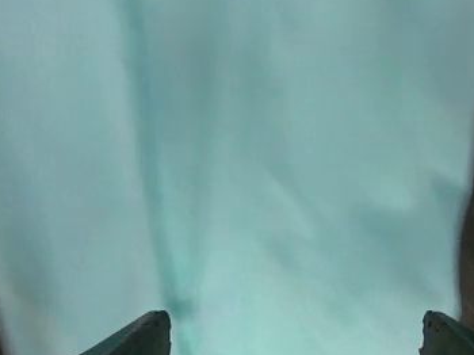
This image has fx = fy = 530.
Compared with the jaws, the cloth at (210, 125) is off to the left.
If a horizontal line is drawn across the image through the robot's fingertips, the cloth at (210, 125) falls above it.
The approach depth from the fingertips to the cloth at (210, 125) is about 11.8 centimetres.
